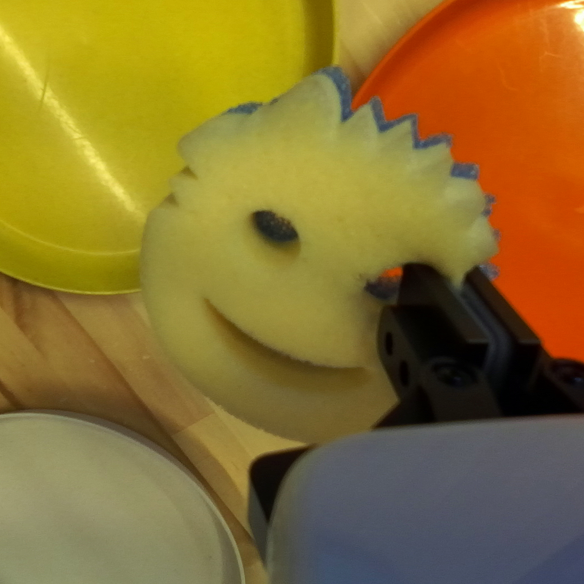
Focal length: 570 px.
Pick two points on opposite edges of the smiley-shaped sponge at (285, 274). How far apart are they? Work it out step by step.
Real size ≈ 9.4 cm
Opposite edges: (206, 394), (388, 120)
Apparent size = √((388 − 206)² + (394 − 120)²) = 329 px
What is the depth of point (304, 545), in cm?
6.6
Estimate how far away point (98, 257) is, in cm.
32.8
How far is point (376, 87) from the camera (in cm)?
27.2
